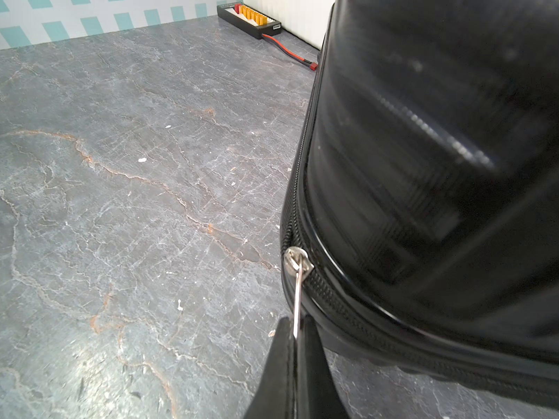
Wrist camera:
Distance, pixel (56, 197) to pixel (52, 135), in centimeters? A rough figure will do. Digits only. 10
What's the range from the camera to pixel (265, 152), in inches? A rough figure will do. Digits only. 12
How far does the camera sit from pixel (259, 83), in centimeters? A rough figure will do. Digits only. 39
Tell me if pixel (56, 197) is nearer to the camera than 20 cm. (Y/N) N.
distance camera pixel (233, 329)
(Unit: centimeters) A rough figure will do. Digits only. 19
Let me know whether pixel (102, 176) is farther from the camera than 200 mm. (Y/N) Y.
